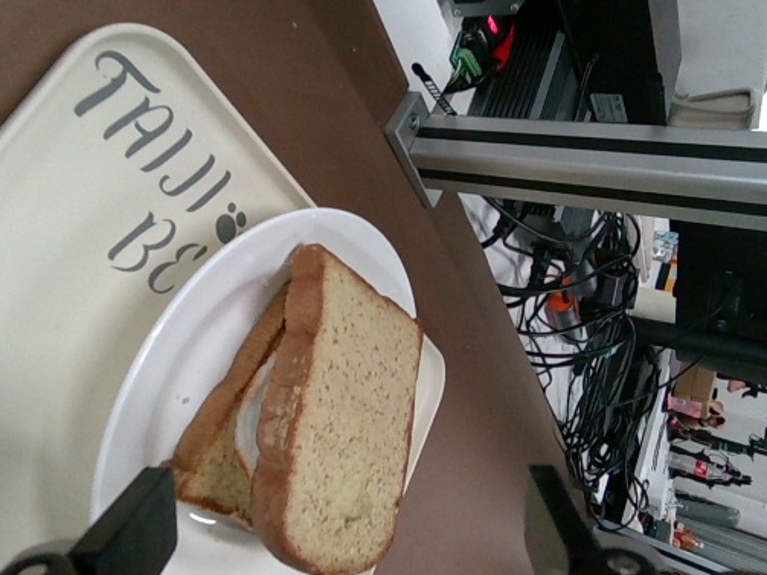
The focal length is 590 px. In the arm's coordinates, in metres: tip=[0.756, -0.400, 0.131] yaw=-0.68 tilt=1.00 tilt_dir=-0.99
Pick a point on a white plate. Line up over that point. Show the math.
White plate: at (220, 568)
Going straight down, the gripper lands at: (135, 374)
Gap right in the image ≈ 0.041 m
Gap up in the image ≈ -0.149 m
Image right, in the arm's axes = (cos(yaw), sin(yaw)) = (cos(-0.68), sin(-0.68)) = (0.778, -0.629)
Image up, in the arm's axes = (-sin(yaw), cos(yaw)) = (0.629, 0.778)
Move = gap right × image right + gap up × image up = 0.041 × (0.778, -0.629) + (-0.149) × (0.629, 0.778) = (-0.062, -0.142) m
Goal = tip + move = (0.756, -0.400) + (-0.062, -0.142) = (0.694, -0.542) m
Distance to move = √((-0.062)² + (-0.142)²) = 0.155 m
Lined up already (within 0.02 m)? 0.155 ≥ 0.02, so no
